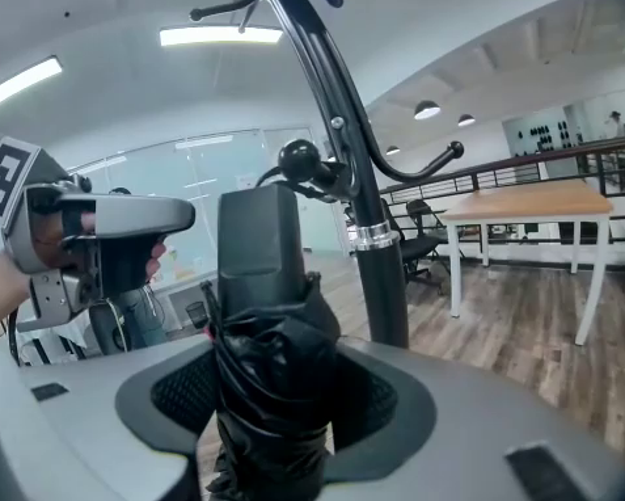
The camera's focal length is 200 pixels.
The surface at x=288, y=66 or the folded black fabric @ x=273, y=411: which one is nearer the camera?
the folded black fabric @ x=273, y=411
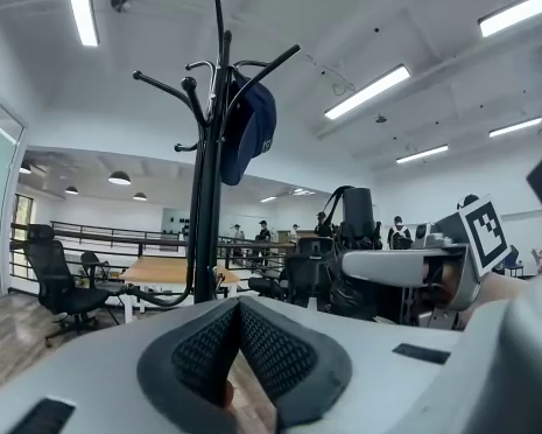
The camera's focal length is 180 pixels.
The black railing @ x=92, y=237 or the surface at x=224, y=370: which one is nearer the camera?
the surface at x=224, y=370
